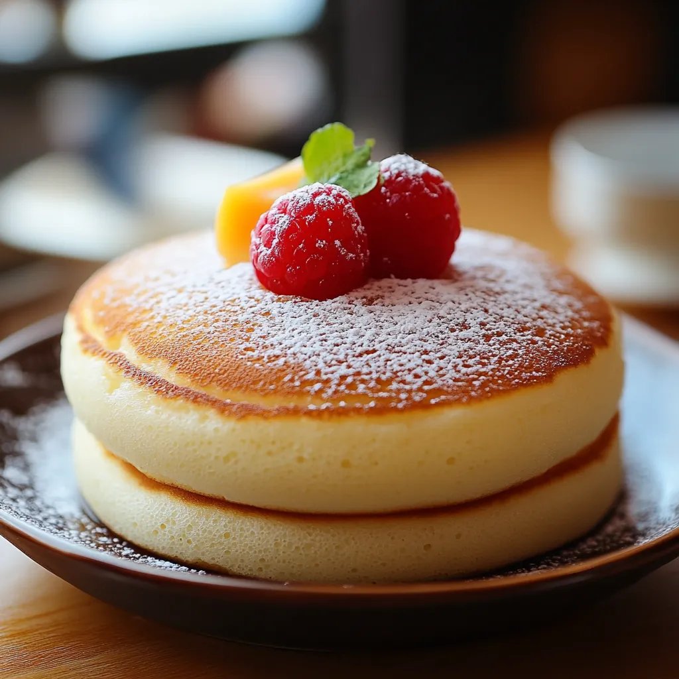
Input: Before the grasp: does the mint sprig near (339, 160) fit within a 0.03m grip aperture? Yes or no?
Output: yes
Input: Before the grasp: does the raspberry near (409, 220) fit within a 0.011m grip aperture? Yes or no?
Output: no
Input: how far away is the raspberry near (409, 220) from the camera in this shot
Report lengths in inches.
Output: The raspberry near (409, 220) lies at roughly 10.4in from the camera.
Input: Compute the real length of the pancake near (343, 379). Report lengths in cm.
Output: Physically, the pancake near (343, 379) is about 10.2cm in length.
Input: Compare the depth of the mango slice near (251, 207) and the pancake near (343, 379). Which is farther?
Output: Measured from the camera, the farther of the mango slice near (251, 207) and the pancake near (343, 379) is the mango slice.
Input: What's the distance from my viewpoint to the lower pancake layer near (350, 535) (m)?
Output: Looking through the camera, the lower pancake layer near (350, 535) is about 0.237m away.
